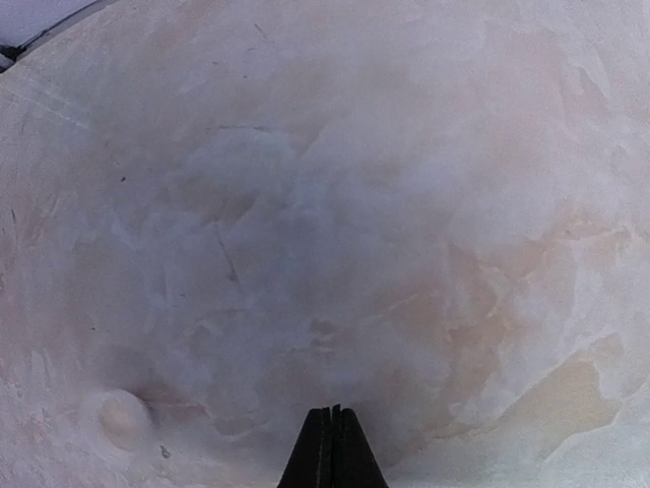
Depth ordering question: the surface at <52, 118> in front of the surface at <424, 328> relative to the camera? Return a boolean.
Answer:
False
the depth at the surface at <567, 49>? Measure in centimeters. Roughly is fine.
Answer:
~9 cm
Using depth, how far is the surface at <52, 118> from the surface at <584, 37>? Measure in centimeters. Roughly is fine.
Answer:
~24 cm
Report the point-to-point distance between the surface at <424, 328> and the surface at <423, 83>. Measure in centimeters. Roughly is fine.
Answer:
~8 cm
